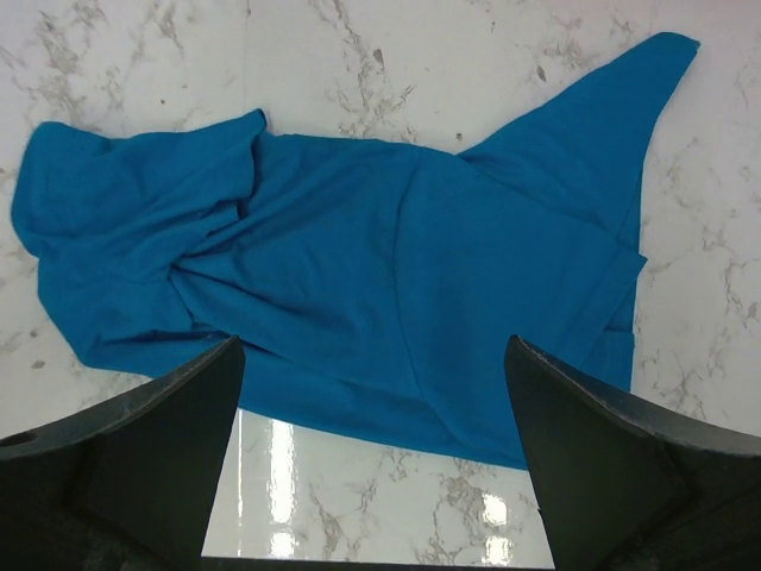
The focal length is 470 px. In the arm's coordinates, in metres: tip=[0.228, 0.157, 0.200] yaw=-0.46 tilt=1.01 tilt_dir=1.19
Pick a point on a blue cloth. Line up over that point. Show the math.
Blue cloth: pixel (376, 270)
Going straight down, the gripper lands at: (408, 352)
Offset right in the picture: about -0.022 m
Offset up in the picture: about 0.060 m
Picture right, in the arm's axes = (cos(yaw), sin(yaw)) = (cos(-0.46), sin(-0.46)) = (0.896, -0.444)
Picture up, in the arm's axes = (-sin(yaw), cos(yaw)) = (0.444, 0.896)
Move = offset right * picture right + offset up * picture up = -0.022 * (0.896, -0.444) + 0.060 * (0.444, 0.896) = (0.007, 0.064) m
New position = tip + move = (0.228, 0.157) + (0.007, 0.064) = (0.235, 0.221) m
Length of the move = sqrt(0.007^2 + 0.064^2) = 0.064 m
Lined up already (within 0.02 m)? 0.064 >= 0.02, so no
